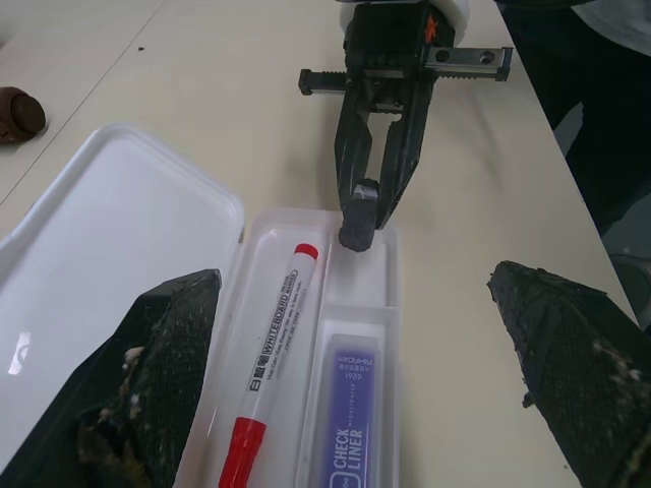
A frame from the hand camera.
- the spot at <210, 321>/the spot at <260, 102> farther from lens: the spot at <260, 102>
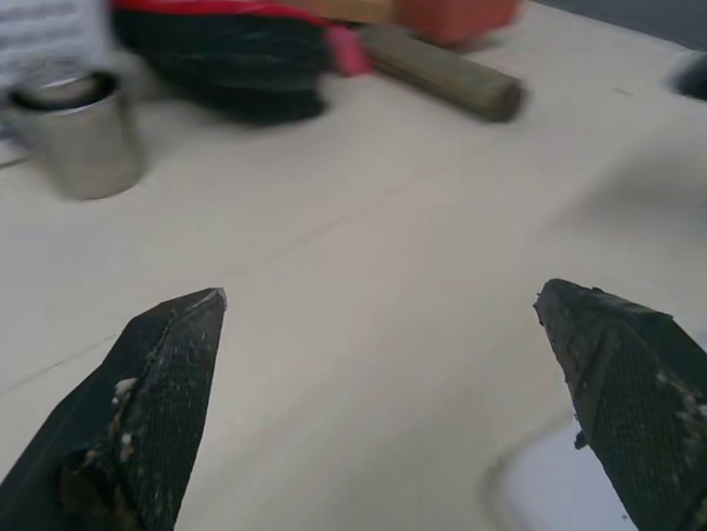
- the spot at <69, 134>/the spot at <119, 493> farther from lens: the spot at <69, 134>
